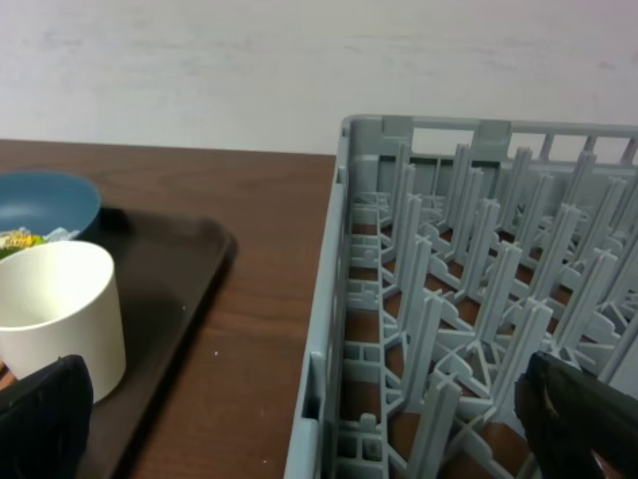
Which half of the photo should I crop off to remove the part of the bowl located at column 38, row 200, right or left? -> left
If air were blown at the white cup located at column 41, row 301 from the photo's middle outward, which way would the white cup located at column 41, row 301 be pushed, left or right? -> left
